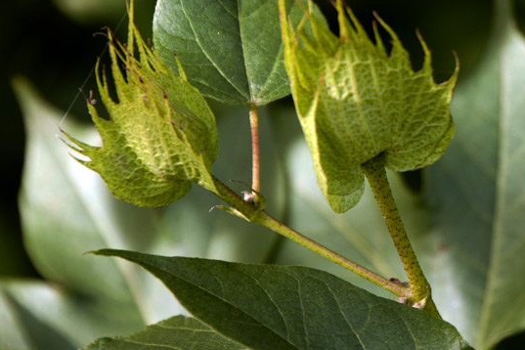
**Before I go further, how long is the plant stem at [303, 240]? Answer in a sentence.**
The maximum extent of the plant stem at [303, 240] is roughly 4.3 centimetres.

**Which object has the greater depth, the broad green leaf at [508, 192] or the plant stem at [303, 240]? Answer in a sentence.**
Between the broad green leaf at [508, 192] and the plant stem at [303, 240], the greater distance from the camera belongs to the broad green leaf.

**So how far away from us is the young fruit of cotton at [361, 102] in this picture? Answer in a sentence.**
The scene depth at the young fruit of cotton at [361, 102] is 20.7 centimetres.

